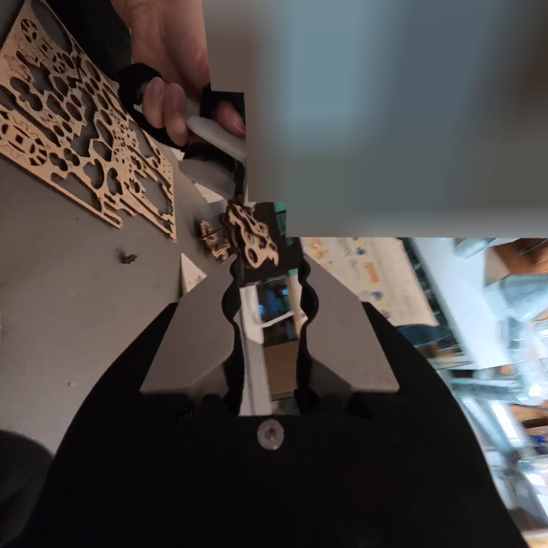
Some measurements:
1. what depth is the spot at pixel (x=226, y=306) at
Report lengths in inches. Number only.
3.7
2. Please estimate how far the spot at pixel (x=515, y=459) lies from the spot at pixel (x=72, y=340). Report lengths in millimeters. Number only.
4122
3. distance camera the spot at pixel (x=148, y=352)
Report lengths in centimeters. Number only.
7.3
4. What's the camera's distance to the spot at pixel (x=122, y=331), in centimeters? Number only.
19.0
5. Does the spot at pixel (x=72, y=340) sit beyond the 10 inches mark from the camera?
No
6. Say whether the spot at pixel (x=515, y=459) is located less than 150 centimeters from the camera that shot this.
No
